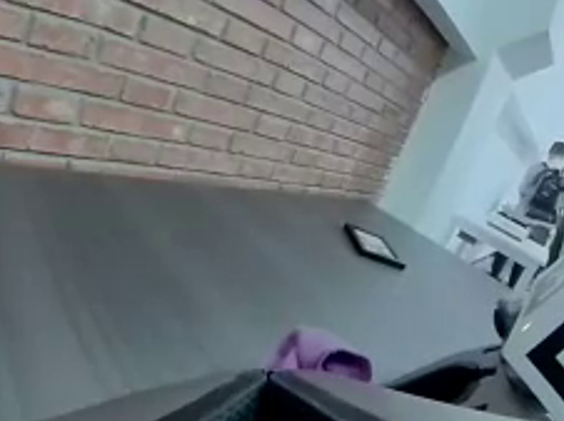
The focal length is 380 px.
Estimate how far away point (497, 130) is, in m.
2.322
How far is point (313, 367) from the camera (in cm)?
20.2
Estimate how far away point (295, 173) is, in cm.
110.7
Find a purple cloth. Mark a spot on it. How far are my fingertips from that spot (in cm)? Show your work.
Where the fingertips would meet: pixel (281, 361), depth ≈ 11.0 cm
Purple cloth: pixel (303, 350), depth ≈ 21.5 cm
Ahead = object depth - fingertip depth = 21.5 - 11.0 = 10.5 cm
Right of the fingertips ≈ 2.1 cm
Down from the fingertips ≈ 4.4 cm
Distance = √(ahead² + right² + down²) = √(10.5² + 2.1² + 4.4²) = 11.6 cm
